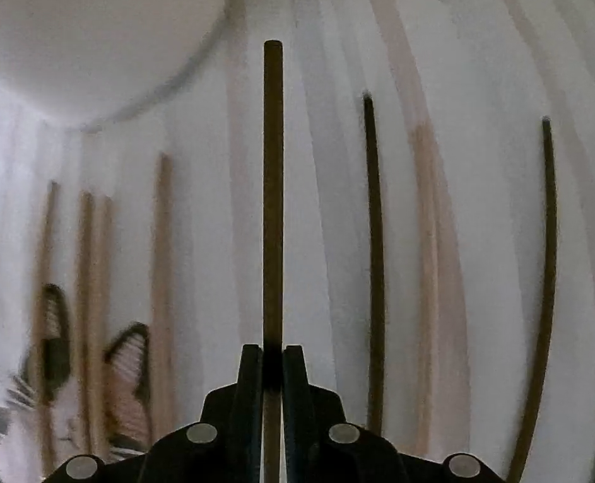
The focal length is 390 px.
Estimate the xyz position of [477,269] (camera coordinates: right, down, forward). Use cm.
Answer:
(8.6, 1.3, 17.1)

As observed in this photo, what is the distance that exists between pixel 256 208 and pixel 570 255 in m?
0.166

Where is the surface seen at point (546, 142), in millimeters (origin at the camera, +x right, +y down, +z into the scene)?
(137, -55, 176)

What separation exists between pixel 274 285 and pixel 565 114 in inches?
7.63

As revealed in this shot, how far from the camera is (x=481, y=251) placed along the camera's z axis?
0.172 meters

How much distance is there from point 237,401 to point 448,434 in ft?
0.405

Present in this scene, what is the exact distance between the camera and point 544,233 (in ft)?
0.554

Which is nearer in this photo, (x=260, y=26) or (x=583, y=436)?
(x=583, y=436)

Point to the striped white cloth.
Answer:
(475, 181)

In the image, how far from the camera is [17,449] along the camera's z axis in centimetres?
19.5

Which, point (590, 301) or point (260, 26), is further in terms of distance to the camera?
point (260, 26)

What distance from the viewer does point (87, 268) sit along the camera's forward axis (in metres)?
0.204

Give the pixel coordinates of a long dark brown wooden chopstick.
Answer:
(272, 181)

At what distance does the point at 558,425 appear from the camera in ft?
0.475

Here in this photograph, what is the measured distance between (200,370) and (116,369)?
5.3 centimetres

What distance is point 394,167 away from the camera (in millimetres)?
187

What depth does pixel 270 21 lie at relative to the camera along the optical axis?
217 mm

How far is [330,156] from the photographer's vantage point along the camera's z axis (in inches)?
7.60
